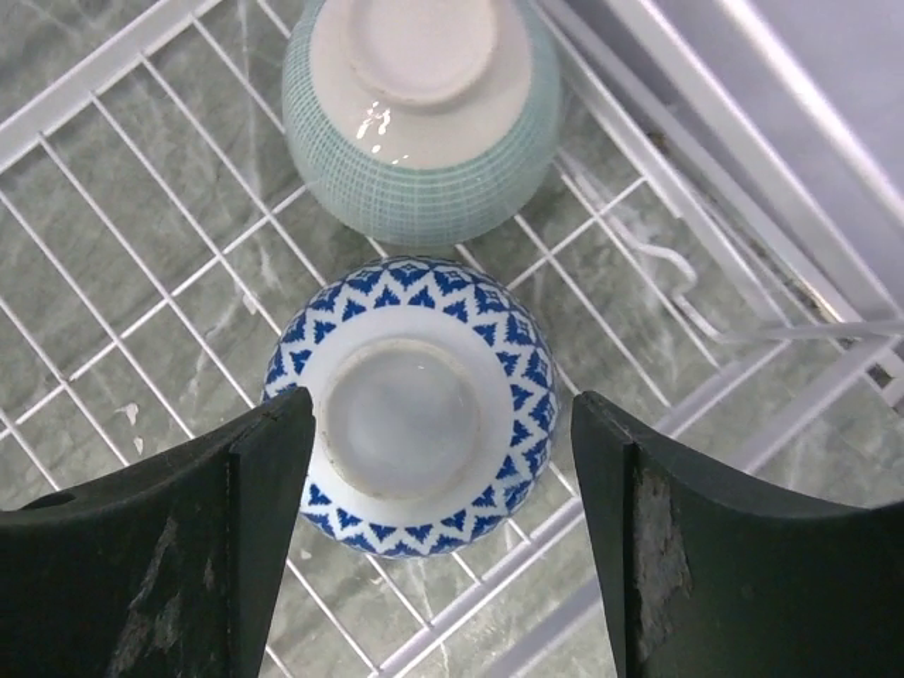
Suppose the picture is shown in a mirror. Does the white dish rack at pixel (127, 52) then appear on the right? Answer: yes
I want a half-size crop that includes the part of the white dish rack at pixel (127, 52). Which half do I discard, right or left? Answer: right
